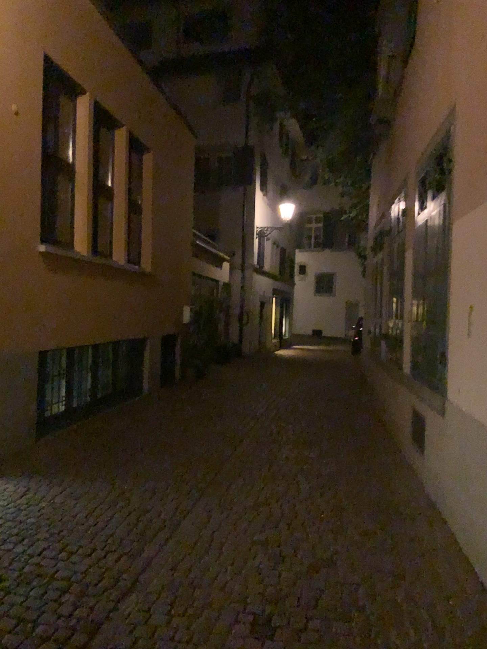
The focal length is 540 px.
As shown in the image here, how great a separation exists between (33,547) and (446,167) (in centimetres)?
393

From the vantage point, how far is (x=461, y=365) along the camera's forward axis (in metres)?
3.70

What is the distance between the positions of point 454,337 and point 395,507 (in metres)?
1.38

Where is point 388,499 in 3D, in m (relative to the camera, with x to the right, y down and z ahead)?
(1.16, 1.45, 4.30)

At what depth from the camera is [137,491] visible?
4.45 meters

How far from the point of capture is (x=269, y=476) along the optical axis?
4914 mm

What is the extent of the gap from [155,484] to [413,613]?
8.22 feet

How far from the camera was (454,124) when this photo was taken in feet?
12.8

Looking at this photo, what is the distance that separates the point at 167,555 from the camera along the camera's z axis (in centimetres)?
337

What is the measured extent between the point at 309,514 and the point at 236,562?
3.02ft

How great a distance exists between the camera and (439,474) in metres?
4.07

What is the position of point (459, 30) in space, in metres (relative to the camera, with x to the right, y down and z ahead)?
(1.52, -2.01, 3.78)

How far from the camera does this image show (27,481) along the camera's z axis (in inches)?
174

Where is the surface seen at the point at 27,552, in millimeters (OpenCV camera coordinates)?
(-1310, 1437, 3299)

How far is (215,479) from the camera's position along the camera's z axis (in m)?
4.84

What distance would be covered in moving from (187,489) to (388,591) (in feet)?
6.71

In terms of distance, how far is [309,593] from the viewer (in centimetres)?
293
